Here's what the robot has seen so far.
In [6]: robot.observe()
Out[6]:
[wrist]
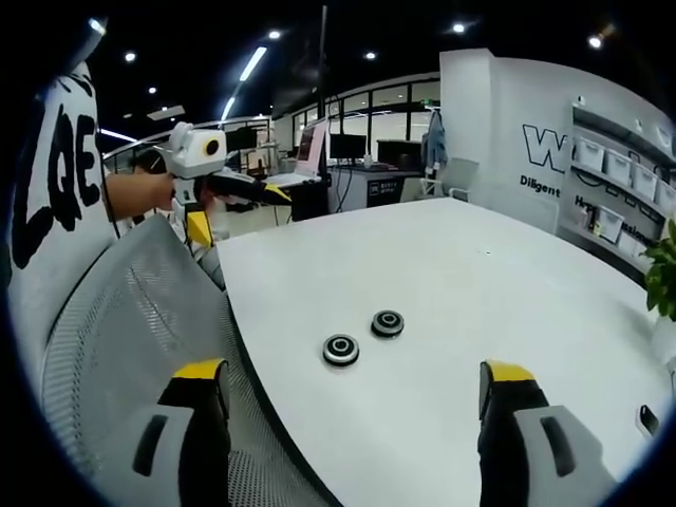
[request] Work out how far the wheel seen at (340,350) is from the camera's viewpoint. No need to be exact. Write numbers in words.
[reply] Twenty-four centimetres.
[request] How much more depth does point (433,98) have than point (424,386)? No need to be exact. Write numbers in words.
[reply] Two hundred fifty centimetres.
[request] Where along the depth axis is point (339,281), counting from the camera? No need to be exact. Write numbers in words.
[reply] Forty-one centimetres.
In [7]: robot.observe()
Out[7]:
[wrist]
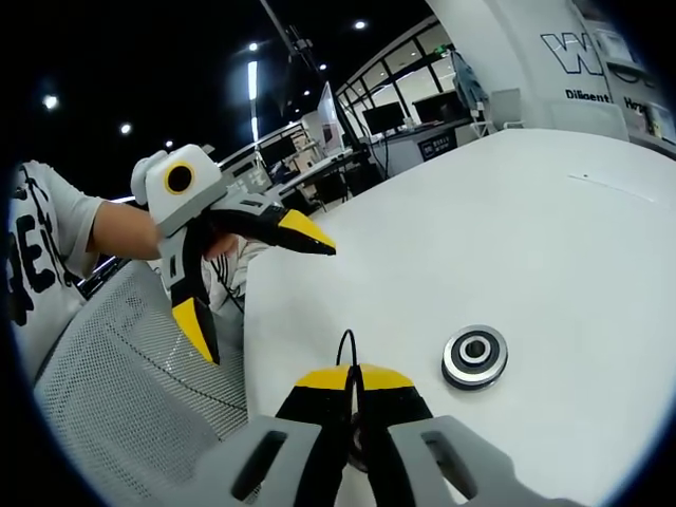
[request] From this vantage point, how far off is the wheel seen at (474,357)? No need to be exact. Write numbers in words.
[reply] Eleven centimetres.
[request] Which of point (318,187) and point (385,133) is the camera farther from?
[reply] Point (318,187).
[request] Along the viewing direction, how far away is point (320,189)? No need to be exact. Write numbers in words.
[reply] Three hundred twenty-five centimetres.
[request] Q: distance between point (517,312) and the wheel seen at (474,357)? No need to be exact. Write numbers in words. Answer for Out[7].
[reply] Six centimetres.
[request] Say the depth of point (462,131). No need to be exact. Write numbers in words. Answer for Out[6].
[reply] Two hundred four centimetres.
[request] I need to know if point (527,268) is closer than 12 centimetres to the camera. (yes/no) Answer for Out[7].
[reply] No.
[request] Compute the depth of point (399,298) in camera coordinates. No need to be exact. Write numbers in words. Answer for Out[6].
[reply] Thirty-six centimetres.
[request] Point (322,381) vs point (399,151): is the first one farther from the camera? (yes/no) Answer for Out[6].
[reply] No.
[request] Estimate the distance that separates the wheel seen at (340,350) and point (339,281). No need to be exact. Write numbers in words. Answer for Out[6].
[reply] Eighteen centimetres.
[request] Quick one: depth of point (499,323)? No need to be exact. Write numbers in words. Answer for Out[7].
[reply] Thirteen centimetres.
